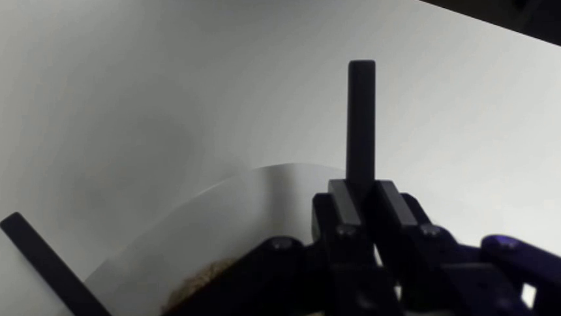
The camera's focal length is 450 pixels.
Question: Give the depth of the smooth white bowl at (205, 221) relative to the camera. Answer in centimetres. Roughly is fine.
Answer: 21 cm

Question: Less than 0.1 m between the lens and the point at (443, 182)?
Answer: no

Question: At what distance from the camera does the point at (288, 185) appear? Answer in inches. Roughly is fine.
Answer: 9 in

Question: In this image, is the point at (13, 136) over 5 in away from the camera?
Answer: yes

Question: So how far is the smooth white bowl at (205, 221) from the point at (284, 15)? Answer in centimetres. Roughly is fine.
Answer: 17 cm

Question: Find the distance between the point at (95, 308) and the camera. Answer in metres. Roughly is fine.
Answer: 0.18 m

